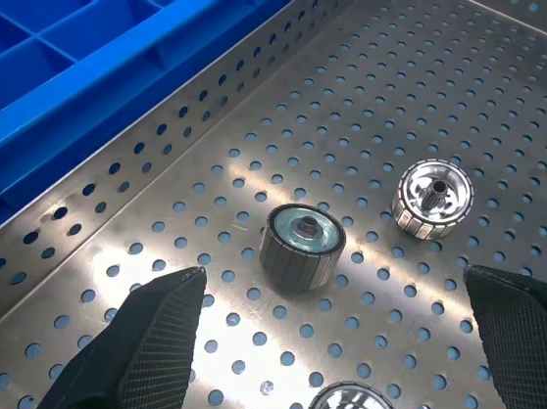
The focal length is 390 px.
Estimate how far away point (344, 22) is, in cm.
32.4
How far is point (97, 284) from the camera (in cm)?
20.2
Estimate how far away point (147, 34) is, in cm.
19.6
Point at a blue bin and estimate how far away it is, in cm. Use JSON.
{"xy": [75, 68], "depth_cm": 17.8}
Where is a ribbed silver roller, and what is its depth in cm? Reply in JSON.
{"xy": [432, 200], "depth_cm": 21.1}
